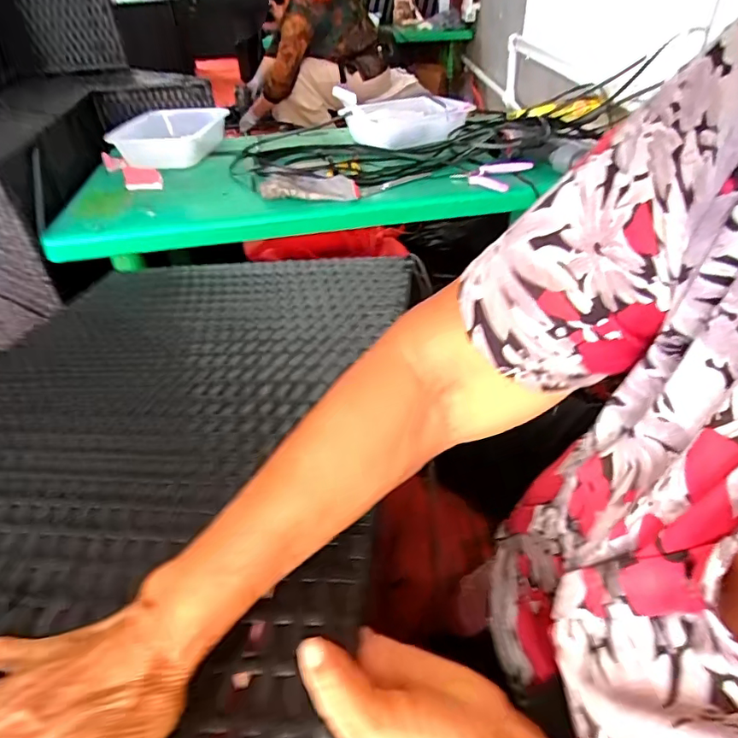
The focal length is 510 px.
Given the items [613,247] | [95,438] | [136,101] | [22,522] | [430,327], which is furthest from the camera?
[136,101]

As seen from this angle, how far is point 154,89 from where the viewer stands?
1.22 metres

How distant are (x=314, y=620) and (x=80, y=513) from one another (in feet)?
0.70

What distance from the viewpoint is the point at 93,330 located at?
0.66 m

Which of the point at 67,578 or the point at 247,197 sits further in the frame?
the point at 247,197

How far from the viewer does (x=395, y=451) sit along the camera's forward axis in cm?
30.6

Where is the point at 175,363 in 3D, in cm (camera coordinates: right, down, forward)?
(-21.5, -0.6, 56.3)

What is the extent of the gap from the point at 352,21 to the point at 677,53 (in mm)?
1583

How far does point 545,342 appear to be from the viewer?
0.25 metres

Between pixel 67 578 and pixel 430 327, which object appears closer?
pixel 430 327

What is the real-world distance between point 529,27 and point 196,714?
2.31 metres

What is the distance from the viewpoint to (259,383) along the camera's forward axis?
50.8 cm

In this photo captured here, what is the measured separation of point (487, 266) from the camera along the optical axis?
0.27m

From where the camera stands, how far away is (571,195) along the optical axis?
0.765 ft

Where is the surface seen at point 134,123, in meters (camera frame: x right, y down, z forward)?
(-0.560, -0.586, 1.209)

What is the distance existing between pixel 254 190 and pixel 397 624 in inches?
33.11

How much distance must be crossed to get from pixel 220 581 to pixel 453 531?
0.73 meters

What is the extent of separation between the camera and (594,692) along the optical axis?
0.24 m

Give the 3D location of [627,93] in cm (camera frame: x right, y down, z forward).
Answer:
(53.3, -56.8, 104.5)

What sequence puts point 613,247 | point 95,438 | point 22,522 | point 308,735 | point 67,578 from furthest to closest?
point 95,438
point 22,522
point 67,578
point 308,735
point 613,247

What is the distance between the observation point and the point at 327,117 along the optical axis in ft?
8.00

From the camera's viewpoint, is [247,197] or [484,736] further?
[247,197]

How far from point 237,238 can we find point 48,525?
642mm
